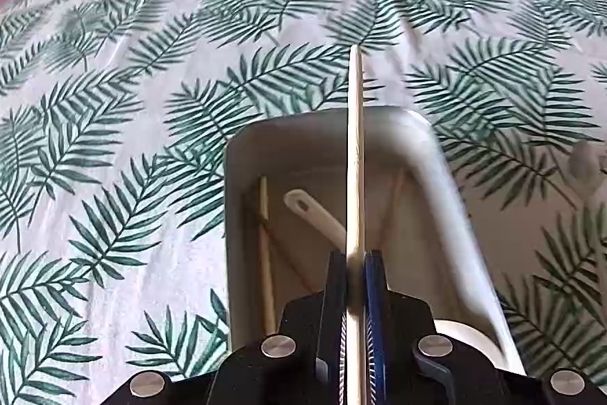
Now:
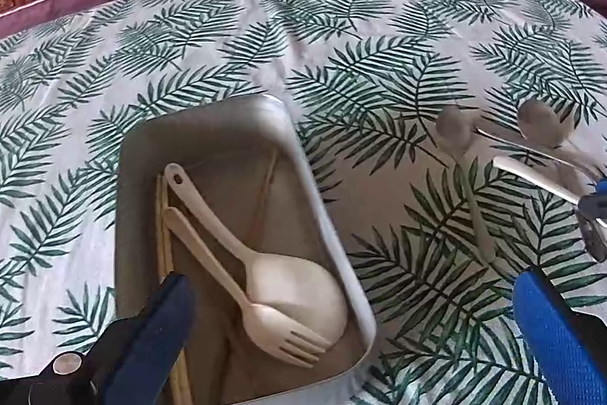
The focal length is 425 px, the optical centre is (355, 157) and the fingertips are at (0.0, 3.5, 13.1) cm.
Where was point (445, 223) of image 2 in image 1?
[573, 276]
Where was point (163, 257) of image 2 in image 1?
[267, 289]
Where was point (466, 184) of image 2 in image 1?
[593, 231]
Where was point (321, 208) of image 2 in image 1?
[470, 250]
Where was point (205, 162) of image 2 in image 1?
[318, 172]
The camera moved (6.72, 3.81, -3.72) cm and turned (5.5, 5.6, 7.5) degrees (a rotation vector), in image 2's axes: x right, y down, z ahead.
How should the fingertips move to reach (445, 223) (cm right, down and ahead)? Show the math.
In image 1: (573, 276)
Lens distortion: too large to triangulate
Depth by eye ~ 28.7 cm
Right of the camera ~ 6.2 cm
Down from the camera ~ 4.6 cm
From the fingertips = (right, down, depth) - fingertips = (6.2, 4.6, 28.7) - (0.0, 3.5, 13.1) = (6.2, 1.1, 15.6) cm
Is that point where the fingertips would close? no
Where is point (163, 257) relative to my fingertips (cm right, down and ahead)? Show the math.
In image 1: (267, 289)
Lens distortion: large, but it has little effect on this depth
Corrected for the turn = (267, 289) rotated by (-5.5, -5.6, -7.5) degrees = (241, 353)
Disparity in y = 353 - 257 = 96 px
Pixels from centre = 353 - 157 = 196 px
Depth = (focal length * move down - pixels from centre * move ahead) / disparity = (425 * 3.81 - 196 * (-3.72)) / 96 = (1619.25 - (-729.12)) / 96 = 2348.37 / 96 = 24.5 cm
Right of the camera ~ -12.2 cm
Down from the camera ~ 6.3 cm
From the fingertips = (right, down, depth) - fingertips = (-12.2, 6.3, 24.5) - (0.0, 3.5, 13.1) = (-12.2, 2.8, 11.4) cm
Is that point where the fingertips would close? no
